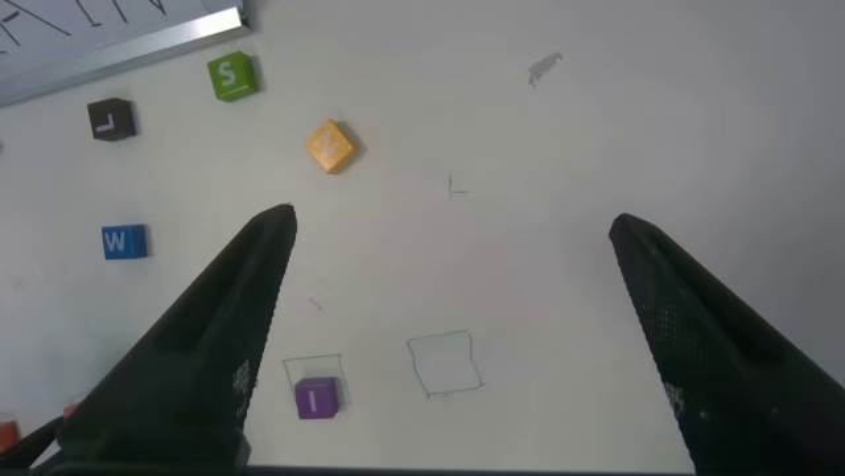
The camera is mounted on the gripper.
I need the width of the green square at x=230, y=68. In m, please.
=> 0.032 metres
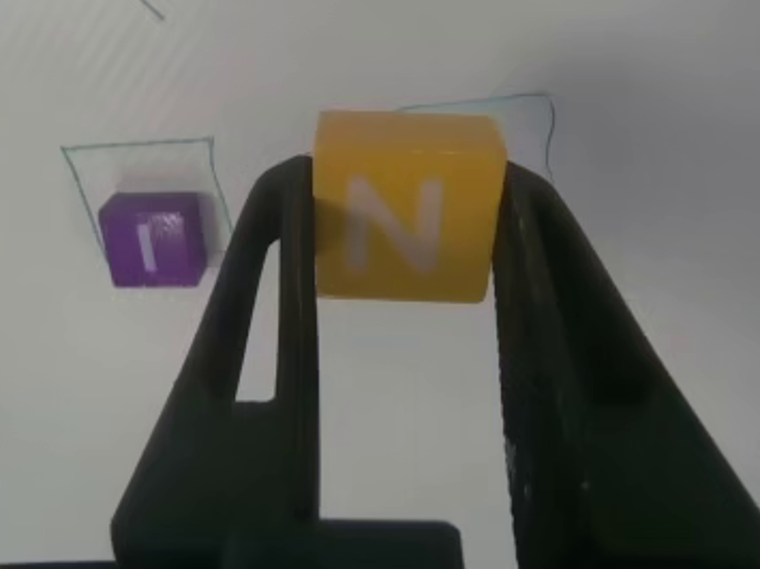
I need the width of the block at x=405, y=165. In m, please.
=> 0.030 metres
